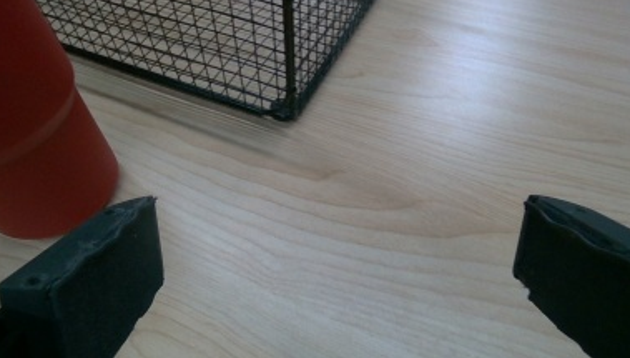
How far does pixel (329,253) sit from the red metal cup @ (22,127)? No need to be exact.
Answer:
147 millimetres
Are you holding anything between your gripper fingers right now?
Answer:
No, there is nothing between my gripper fingers.
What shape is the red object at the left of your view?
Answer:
Round, like a tapered cylinder
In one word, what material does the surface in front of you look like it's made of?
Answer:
Wood
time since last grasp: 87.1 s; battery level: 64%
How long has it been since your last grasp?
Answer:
It has been 87.1 seconds since my last grasp.
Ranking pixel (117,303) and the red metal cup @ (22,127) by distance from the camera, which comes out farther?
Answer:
the red metal cup @ (22,127)
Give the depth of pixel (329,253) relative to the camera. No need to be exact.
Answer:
191 millimetres
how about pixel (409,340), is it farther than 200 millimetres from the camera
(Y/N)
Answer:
N
